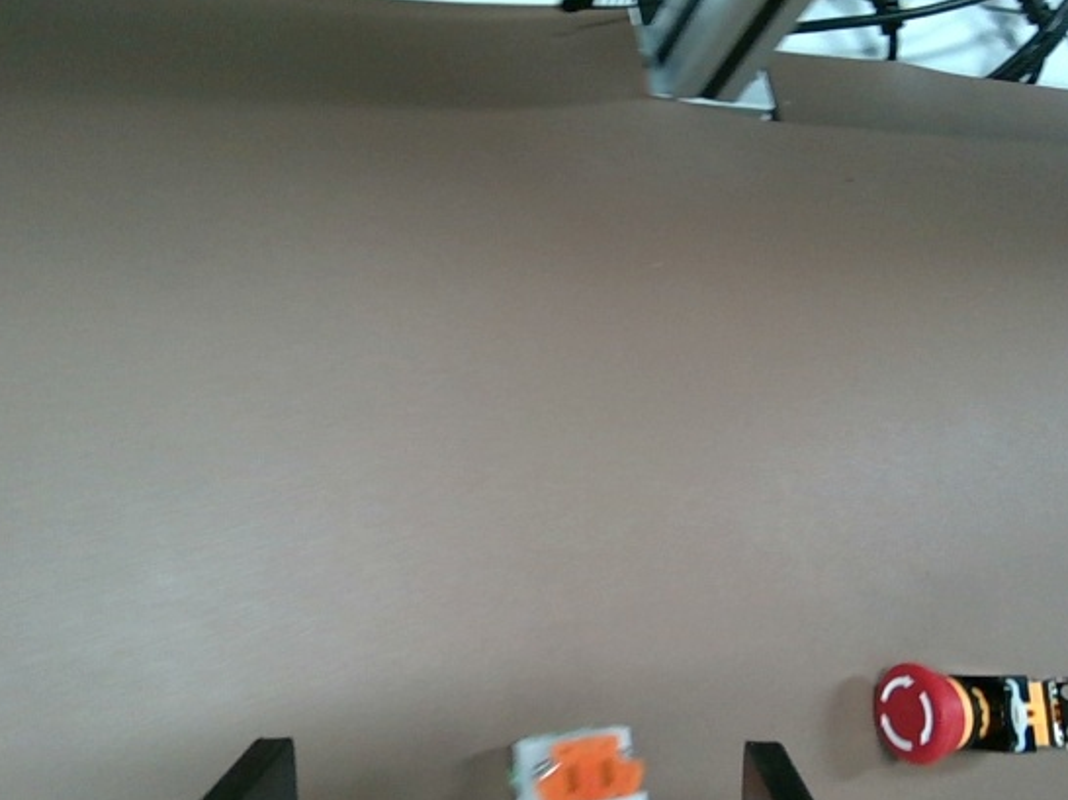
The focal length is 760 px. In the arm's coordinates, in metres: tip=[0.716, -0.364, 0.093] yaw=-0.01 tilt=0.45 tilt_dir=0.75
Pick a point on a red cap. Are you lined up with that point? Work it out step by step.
Red cap: at (922, 712)
Where the gripper would land: (440, 717)
Gap right in the picture: about 0.183 m
Gap up in the picture: about -0.005 m
Picture right, in the arm's axes = (cos(yaw), sin(yaw)) = (cos(-0.01), sin(-0.01)) = (1.000, -0.010)
Picture up, in the arm's axes = (-sin(yaw), cos(yaw)) = (0.010, 1.000)
Move = gap right * picture right + gap up * picture up = 0.183 * (1.000, -0.010) + (-0.005) * (0.010, 1.000) = (0.183, -0.007) m
Target = tip + move = (0.716, -0.364) + (0.183, -0.007) = (0.899, -0.371) m
Length of the move = sqrt(0.183^2 + (-0.007)^2) = 0.183 m
Lined up (within 0.02 m)? 0.183 >= 0.02, so no
